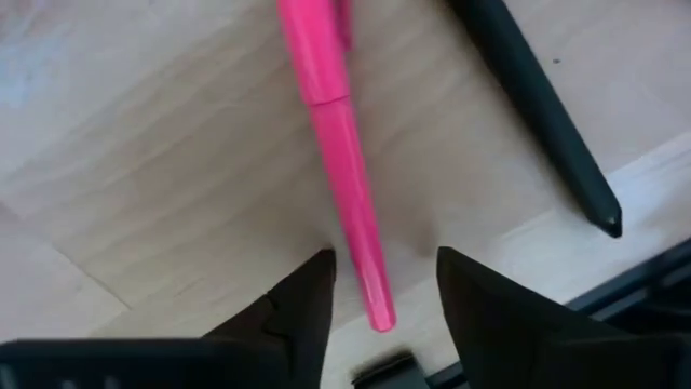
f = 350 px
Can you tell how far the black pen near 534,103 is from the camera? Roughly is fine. Approx. 9 cm.
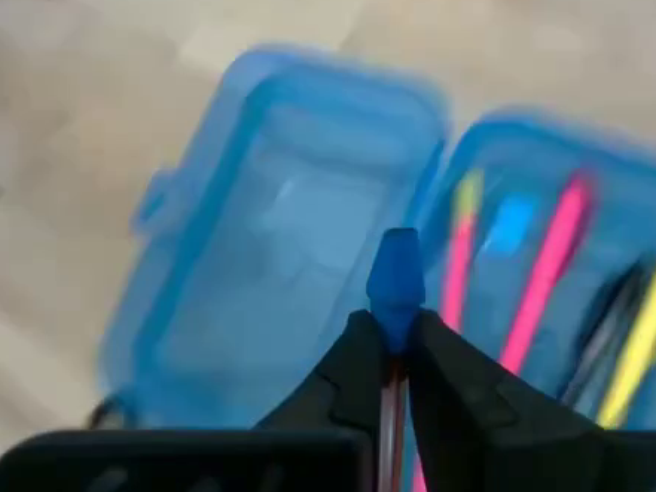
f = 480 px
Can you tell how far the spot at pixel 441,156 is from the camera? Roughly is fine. Approx. 26 cm.
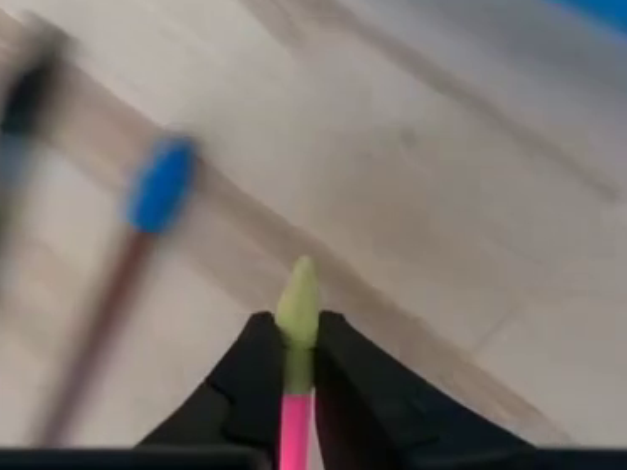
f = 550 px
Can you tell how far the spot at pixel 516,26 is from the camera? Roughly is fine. Approx. 11 cm.
